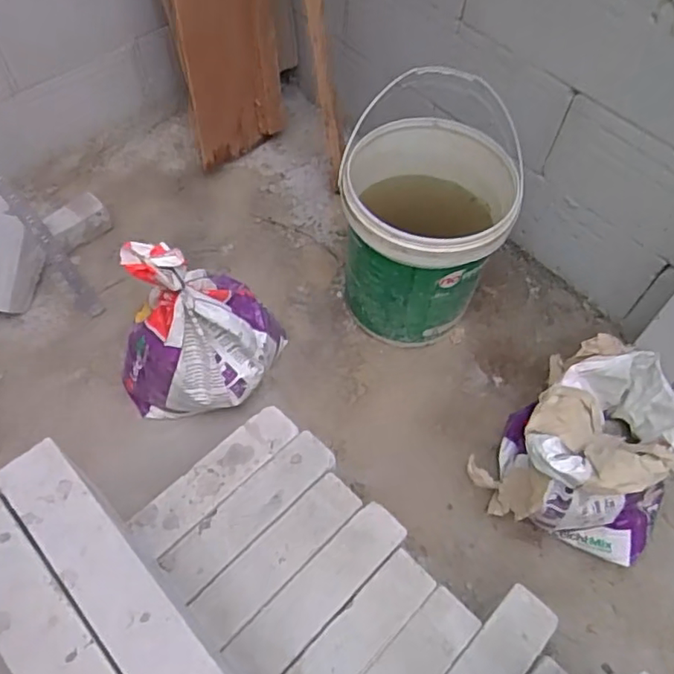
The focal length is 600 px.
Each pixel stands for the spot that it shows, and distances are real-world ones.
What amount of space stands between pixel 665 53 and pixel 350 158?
511 mm

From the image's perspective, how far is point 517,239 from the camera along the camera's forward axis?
1.304 meters

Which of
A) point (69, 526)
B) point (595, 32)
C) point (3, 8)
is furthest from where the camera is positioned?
point (3, 8)

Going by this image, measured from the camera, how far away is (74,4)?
125.9 centimetres

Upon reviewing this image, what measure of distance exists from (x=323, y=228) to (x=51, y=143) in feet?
2.210

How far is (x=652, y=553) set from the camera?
104.2 centimetres

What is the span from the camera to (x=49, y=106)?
1.349 meters

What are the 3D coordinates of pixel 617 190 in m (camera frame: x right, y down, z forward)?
(0.498, -0.261, 1.060)

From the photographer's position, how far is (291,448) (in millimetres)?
926

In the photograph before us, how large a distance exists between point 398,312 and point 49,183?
3.004ft

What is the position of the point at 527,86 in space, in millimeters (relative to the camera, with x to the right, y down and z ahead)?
(345, -452, 1076)

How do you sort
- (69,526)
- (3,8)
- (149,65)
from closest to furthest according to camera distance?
(69,526) < (3,8) < (149,65)

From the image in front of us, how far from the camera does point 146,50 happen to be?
4.542ft

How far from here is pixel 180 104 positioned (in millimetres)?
1497

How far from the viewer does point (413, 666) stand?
771 millimetres

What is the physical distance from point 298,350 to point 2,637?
2.443ft

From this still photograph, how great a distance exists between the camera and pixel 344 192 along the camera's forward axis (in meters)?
1.017

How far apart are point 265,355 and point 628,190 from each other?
0.709m

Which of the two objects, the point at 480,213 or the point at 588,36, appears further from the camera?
the point at 480,213

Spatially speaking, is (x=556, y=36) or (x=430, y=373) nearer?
(x=556, y=36)

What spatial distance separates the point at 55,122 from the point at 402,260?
93.2 centimetres

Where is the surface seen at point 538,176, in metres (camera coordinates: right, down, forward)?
(0.390, -0.309, 1.149)

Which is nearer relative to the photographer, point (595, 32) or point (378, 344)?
point (595, 32)
